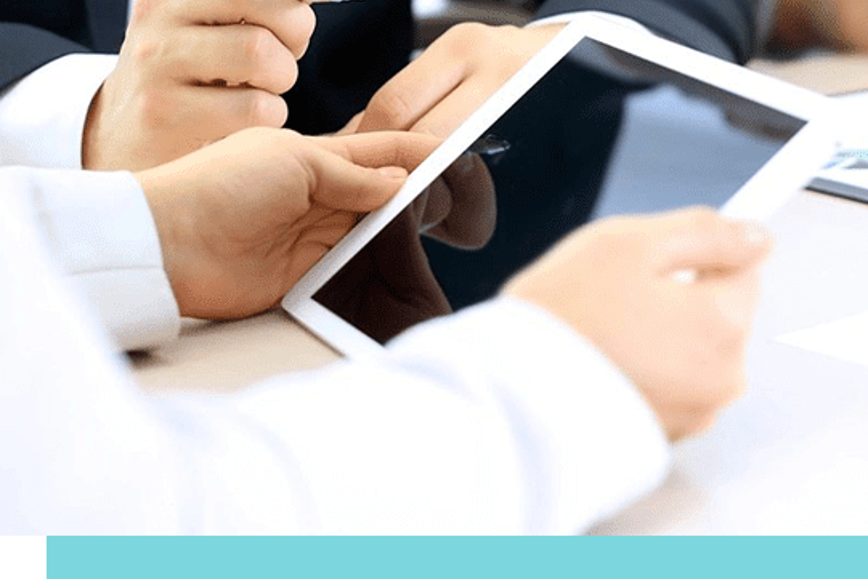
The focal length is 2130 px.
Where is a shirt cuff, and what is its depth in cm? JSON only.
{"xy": [557, 409], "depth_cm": 66.7}
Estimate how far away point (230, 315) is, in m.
0.845
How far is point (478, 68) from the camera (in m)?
0.938
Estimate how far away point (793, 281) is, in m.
0.899
